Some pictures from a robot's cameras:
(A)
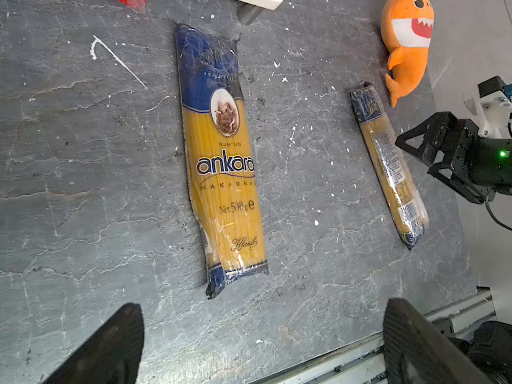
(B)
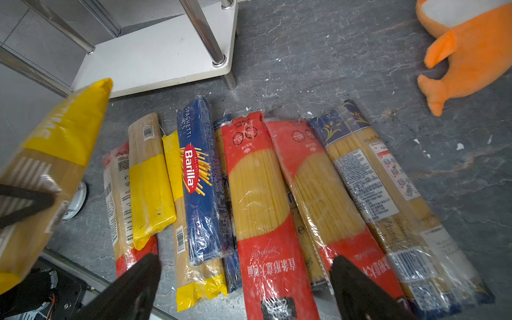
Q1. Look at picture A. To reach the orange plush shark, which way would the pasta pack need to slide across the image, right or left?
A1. right

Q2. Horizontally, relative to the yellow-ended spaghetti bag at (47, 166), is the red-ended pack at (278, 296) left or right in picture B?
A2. right

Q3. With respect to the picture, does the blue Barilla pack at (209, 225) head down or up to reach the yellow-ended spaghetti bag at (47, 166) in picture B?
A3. up

